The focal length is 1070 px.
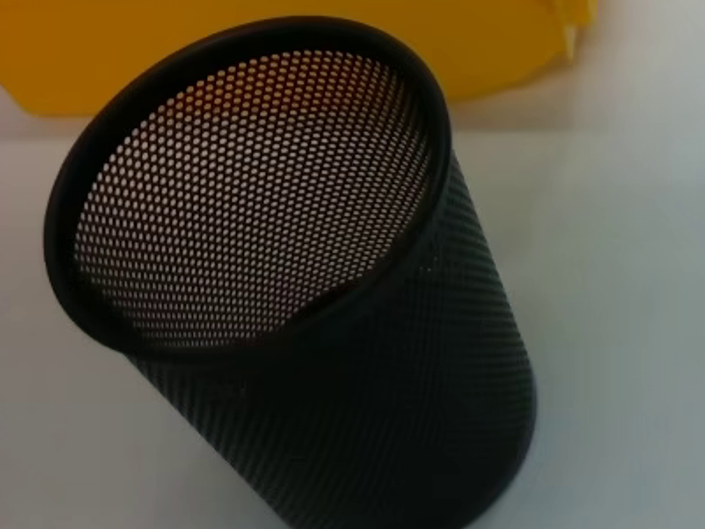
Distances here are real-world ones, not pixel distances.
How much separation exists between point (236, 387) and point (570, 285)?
0.423 ft

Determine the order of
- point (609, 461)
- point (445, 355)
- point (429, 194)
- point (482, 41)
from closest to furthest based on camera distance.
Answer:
point (429, 194), point (445, 355), point (609, 461), point (482, 41)

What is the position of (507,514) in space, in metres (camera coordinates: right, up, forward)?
(0.038, -0.061, 0.260)

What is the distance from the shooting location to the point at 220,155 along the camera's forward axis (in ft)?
0.83

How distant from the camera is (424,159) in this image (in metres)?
0.23

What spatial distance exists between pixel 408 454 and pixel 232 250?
75 mm

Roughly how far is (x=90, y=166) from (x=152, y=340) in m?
0.04

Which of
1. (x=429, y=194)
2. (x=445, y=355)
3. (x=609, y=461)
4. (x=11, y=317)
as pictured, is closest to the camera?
(x=429, y=194)

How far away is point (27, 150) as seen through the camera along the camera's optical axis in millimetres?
394

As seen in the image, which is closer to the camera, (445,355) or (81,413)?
(445,355)

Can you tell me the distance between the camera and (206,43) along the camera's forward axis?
230 mm

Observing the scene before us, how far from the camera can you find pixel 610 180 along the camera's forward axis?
0.31m

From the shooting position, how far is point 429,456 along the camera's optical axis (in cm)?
23.1

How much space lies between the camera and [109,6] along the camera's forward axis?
0.33m

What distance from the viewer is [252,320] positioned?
0.948 feet

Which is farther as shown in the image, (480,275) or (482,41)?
(482,41)

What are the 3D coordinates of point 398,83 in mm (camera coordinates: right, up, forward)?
(9, 37, 219)

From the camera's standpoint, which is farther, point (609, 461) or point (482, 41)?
point (482, 41)

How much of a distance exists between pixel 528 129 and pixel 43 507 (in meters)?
0.18

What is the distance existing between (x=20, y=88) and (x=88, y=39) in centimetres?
4.8

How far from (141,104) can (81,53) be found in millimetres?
136

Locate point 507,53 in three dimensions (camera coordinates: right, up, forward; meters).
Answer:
(0.045, 0.062, 0.313)

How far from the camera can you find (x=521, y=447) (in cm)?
26.3
